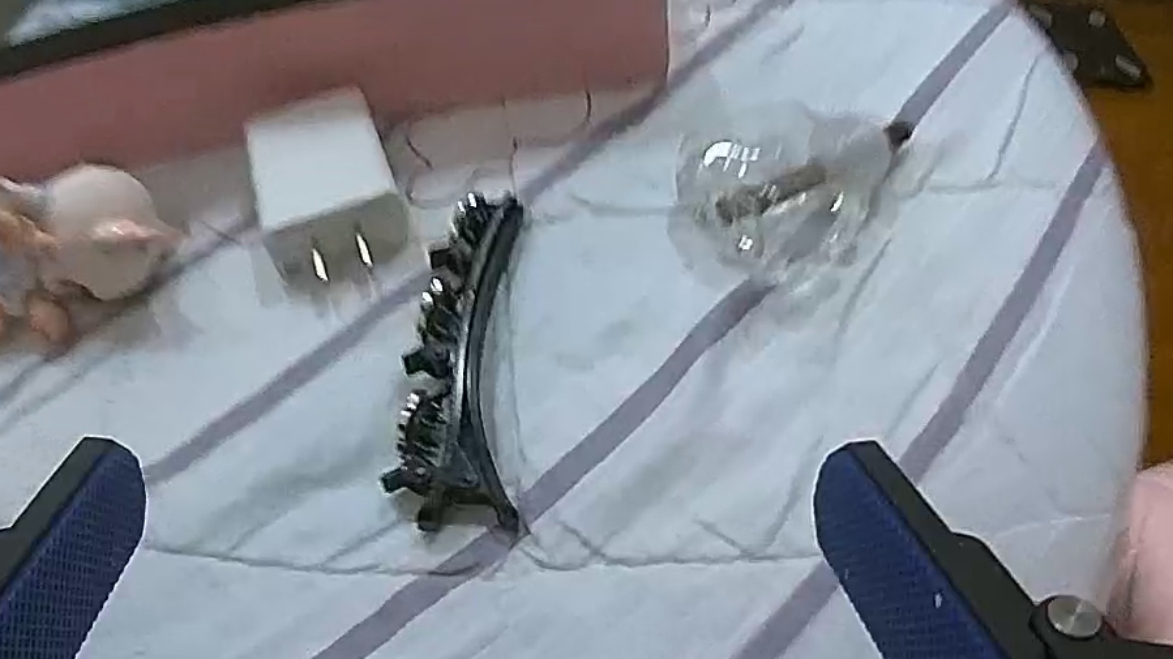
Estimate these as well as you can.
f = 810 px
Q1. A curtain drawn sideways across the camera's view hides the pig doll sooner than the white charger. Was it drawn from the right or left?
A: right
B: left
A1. B

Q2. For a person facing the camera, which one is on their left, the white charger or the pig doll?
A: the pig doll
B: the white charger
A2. B

